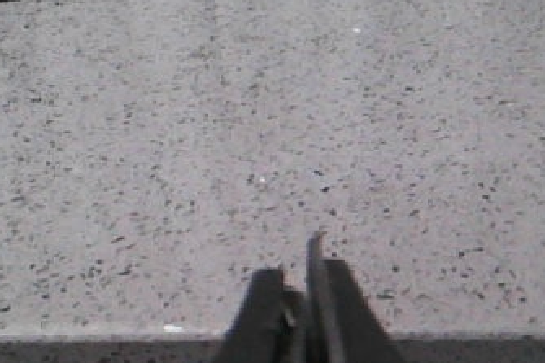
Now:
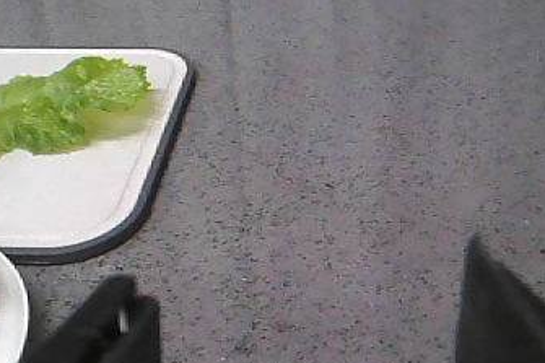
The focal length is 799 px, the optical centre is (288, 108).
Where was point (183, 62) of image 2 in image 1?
out of view
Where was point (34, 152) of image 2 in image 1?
out of view
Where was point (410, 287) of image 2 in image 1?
[392, 5]
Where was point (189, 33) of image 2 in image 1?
out of view
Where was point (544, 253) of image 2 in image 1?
out of view
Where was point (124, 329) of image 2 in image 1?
on the gripper
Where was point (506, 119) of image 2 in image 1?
out of view
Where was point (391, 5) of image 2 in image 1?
out of view
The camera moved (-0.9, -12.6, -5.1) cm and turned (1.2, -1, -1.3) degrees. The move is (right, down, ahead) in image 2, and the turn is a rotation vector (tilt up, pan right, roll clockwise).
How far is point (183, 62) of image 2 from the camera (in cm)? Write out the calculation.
Same point in image 1: out of view, so can't triangulate
Depth by eye ~ 60.9 cm
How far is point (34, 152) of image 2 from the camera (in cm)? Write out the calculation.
Same point in image 1: out of view, so can't triangulate
Depth by eye ~ 51.1 cm
